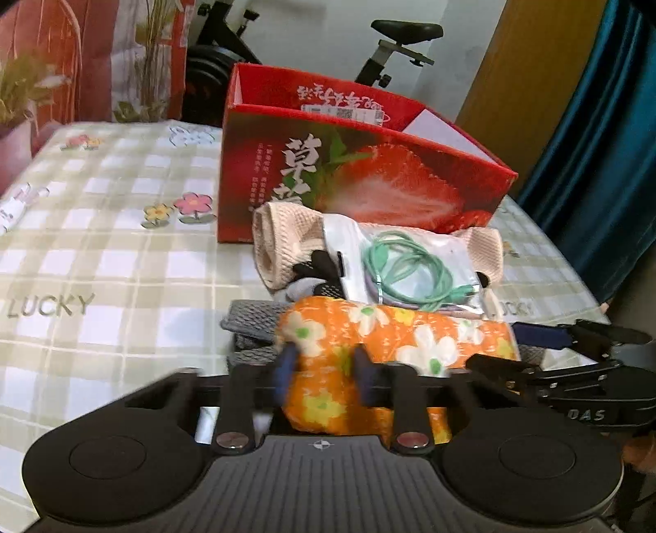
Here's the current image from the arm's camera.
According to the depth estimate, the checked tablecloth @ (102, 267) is 21 cm from the camera.
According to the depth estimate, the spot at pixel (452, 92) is 87 cm from the camera.
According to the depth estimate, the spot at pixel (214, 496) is 4 cm from the camera.
